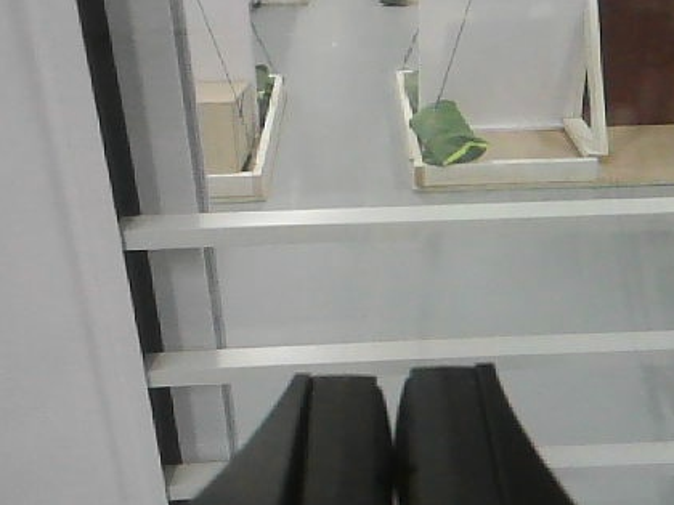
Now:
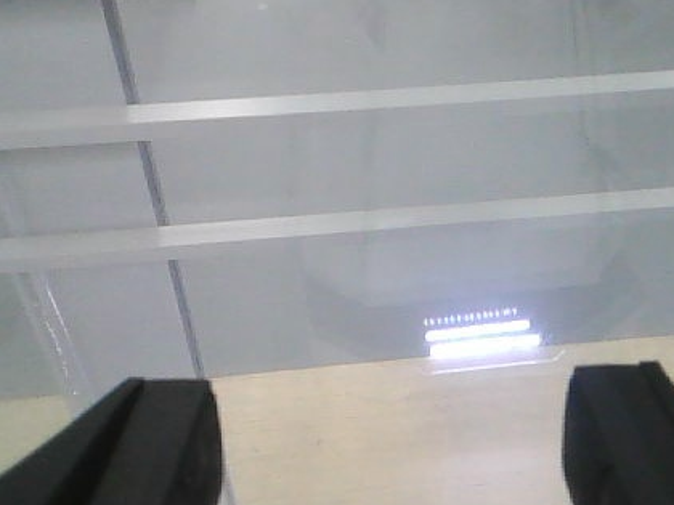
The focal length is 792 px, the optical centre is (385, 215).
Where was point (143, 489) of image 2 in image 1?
on the gripper
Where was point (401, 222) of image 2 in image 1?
hidden
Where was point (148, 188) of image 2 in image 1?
[223, 425]
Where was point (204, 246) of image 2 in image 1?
hidden
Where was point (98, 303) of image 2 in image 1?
out of view
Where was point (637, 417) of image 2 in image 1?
on the gripper
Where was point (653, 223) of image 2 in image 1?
out of view
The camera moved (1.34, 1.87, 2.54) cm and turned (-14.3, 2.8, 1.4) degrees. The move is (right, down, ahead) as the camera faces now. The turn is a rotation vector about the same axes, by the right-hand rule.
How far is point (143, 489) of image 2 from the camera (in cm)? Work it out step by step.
Same point in image 1: it moves with the camera, so can't triangulate
Estimated depth ≈ 9.0 cm
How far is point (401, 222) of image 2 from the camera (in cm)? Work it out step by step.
Same point in image 1: hidden, so can't triangulate
Estimated depth ≈ 39.8 cm
